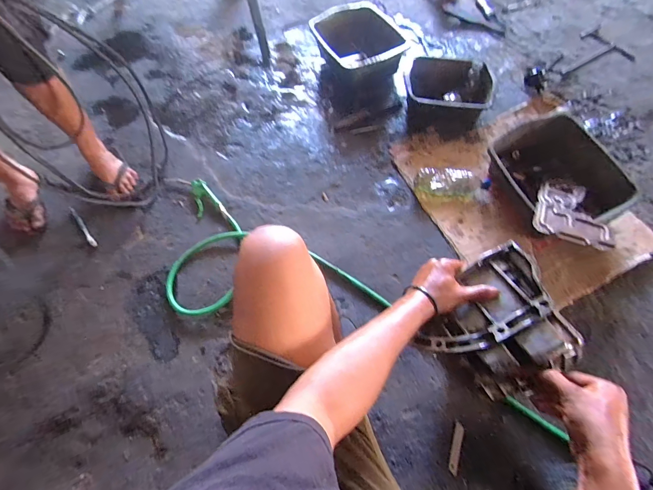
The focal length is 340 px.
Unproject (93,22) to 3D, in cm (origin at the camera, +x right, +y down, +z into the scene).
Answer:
(-104.2, -99.5, 150.3)

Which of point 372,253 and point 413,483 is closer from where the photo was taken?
point 413,483

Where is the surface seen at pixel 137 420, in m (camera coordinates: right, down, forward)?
(-0.456, 0.424, 0.812)

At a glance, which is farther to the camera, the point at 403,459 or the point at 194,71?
the point at 194,71

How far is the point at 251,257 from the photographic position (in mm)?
449

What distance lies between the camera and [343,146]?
1125mm

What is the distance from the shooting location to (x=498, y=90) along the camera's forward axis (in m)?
1.152

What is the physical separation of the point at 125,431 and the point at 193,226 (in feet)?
1.817

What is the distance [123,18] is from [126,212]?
1.084 m

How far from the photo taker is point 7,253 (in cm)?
98.2

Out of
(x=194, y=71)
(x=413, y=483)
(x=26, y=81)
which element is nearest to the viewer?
(x=413, y=483)

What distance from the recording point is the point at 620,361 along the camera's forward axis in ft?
2.656

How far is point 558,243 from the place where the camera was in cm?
89.8

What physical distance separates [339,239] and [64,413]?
2.705 feet

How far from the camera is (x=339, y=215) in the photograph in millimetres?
1044

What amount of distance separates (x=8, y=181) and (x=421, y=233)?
1.249 metres

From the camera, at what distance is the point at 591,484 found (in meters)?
0.375

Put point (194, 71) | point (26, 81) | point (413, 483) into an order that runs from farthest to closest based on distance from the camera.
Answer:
point (194, 71) → point (26, 81) → point (413, 483)

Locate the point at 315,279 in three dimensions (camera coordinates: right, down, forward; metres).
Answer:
(-0.015, 0.049, 0.481)

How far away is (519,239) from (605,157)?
0.314 meters

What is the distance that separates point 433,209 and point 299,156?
0.468 m

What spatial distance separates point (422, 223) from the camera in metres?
1.004
